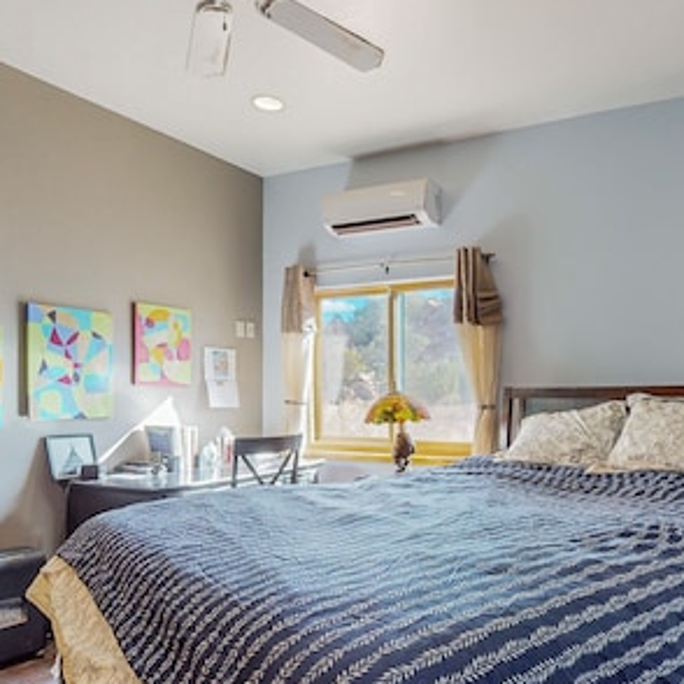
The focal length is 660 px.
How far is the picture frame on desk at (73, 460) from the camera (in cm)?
345.5
